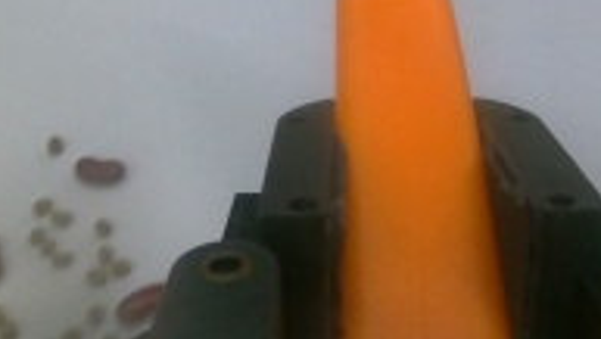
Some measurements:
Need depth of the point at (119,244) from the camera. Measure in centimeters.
19.5
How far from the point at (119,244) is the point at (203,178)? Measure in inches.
1.2
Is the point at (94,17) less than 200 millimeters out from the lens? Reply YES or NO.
NO.
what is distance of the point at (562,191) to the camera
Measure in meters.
0.073
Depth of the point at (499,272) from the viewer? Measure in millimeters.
80
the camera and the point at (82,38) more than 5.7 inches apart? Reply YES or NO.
YES.
